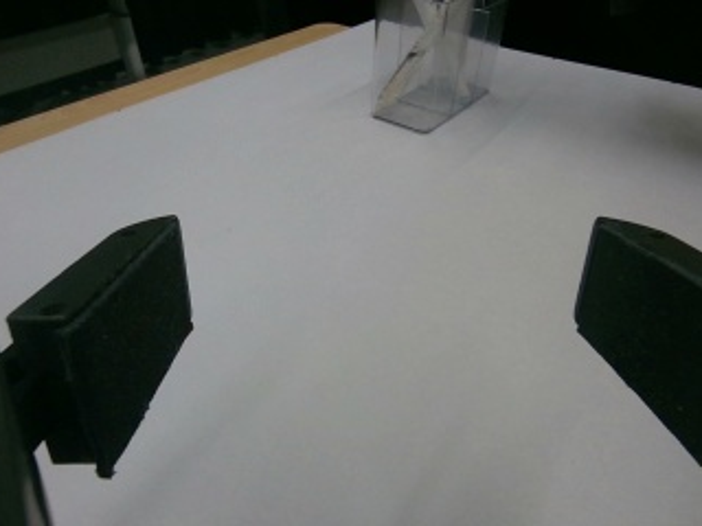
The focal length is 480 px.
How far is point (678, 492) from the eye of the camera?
7.14 inches

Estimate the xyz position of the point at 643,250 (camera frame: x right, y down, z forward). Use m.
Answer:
(0.051, -0.002, 0.083)

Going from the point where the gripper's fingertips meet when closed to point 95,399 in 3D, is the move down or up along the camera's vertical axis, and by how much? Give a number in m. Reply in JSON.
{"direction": "down", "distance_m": 0.017}

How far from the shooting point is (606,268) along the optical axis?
0.092 metres

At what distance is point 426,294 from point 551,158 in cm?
19.1

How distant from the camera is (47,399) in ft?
0.210

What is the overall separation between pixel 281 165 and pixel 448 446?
0.244m

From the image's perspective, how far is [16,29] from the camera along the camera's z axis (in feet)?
4.960

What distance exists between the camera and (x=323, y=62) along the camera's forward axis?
543mm

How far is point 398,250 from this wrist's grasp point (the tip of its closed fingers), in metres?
0.178

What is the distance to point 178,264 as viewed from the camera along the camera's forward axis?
3.59 inches

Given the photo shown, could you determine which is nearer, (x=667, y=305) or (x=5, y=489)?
(x=5, y=489)

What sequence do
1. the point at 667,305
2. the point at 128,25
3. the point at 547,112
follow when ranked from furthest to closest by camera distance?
the point at 128,25
the point at 547,112
the point at 667,305

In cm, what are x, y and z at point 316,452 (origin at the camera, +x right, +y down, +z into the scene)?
(-1.4, 7.7, 19.2)

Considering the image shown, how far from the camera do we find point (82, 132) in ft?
1.325

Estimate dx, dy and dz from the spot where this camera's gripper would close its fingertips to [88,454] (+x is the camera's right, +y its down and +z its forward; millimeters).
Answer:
(-47, 25, -44)

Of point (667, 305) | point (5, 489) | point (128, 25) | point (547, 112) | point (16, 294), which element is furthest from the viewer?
point (128, 25)

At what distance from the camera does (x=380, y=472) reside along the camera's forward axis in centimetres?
18.6

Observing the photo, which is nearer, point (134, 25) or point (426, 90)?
point (426, 90)

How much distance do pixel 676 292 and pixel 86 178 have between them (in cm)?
37.3

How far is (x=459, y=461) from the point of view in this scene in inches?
7.46

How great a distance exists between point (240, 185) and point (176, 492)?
0.217 metres

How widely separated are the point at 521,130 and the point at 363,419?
1.028ft

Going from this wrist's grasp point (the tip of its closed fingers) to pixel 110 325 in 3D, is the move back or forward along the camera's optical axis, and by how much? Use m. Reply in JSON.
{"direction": "back", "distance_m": 0.042}

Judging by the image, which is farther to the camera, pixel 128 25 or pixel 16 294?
pixel 128 25

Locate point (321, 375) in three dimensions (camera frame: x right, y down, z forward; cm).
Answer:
(-1.4, 5.2, 22.0)

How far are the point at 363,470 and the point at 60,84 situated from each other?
6.349 feet
